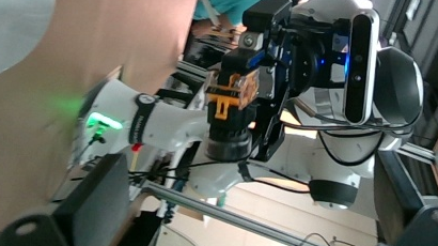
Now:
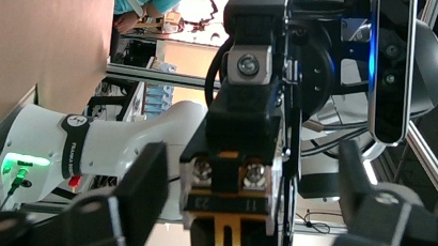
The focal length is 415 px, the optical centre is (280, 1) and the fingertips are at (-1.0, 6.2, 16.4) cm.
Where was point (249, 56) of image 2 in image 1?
[250, 36]
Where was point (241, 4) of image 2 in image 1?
[252, 11]
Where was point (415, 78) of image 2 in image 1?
[389, 93]
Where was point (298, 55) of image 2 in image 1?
[293, 51]
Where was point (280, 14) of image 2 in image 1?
[270, 18]
